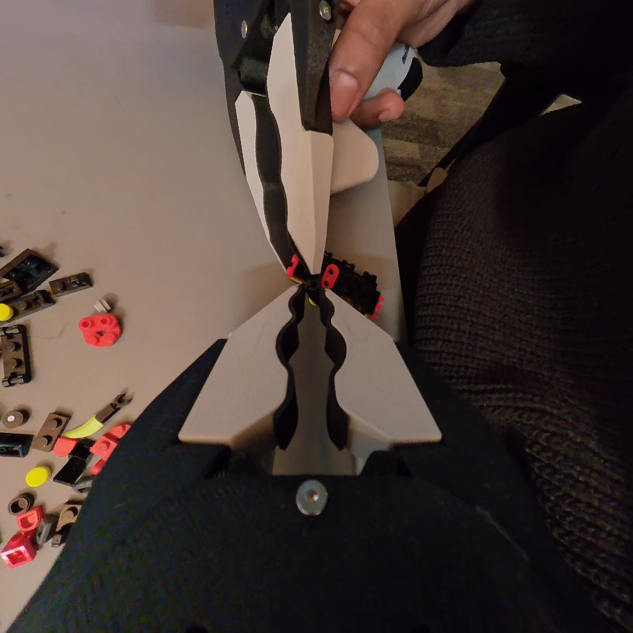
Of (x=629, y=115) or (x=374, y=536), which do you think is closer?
(x=374, y=536)

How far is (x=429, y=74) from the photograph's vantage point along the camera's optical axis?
4.098ft

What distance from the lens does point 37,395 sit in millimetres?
129

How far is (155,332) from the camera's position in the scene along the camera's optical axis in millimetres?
146

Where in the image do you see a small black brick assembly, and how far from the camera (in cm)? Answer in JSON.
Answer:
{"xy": [352, 284], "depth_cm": 15.9}

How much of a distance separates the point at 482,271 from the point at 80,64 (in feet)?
0.891

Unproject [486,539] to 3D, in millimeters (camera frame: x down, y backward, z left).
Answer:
(38, -45, -29)

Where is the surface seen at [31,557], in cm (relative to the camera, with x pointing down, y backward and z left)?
(10.4, -11.4, 12.3)

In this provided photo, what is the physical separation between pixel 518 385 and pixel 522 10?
225mm

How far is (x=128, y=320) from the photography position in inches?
5.67

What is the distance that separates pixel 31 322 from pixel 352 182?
0.178m

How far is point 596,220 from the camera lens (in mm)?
139

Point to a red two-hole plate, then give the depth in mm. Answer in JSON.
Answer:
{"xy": [329, 275], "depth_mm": 154}

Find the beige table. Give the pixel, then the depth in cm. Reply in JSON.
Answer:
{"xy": [137, 171], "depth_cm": 15.9}

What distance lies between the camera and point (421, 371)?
8.3 centimetres

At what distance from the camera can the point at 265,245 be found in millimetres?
171

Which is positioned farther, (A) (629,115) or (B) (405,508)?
(A) (629,115)

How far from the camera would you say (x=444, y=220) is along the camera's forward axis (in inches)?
7.05

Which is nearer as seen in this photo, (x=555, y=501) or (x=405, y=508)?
(x=405, y=508)

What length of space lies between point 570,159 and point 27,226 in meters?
0.312
